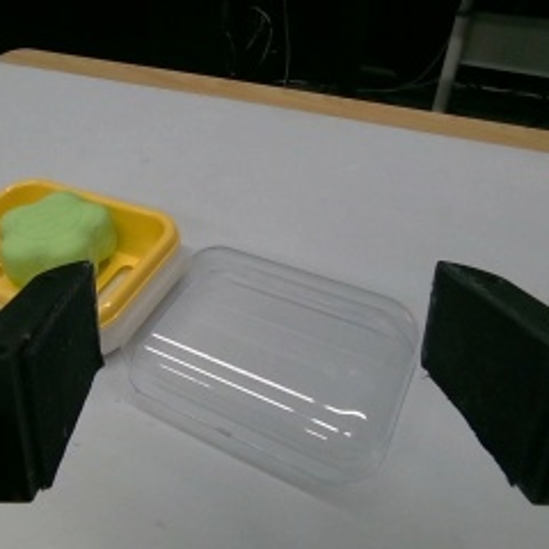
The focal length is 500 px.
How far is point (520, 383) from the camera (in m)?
0.074
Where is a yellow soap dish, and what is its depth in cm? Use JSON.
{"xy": [140, 268], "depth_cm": 25.5}
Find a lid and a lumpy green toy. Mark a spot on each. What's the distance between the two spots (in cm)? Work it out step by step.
Lid: pixel (271, 348), depth ≈ 25.7 cm
Lumpy green toy: pixel (60, 229), depth ≈ 26.8 cm
Offset across the image ≈ 12.8 cm
Depth offset = 26.8 − 25.7 = 1.1 cm
Straight-line distance = √(offset across the image² + depth offset²) = √(12.8² + 1.1²) = 12.8 cm
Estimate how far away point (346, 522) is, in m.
0.194
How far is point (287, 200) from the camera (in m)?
0.348
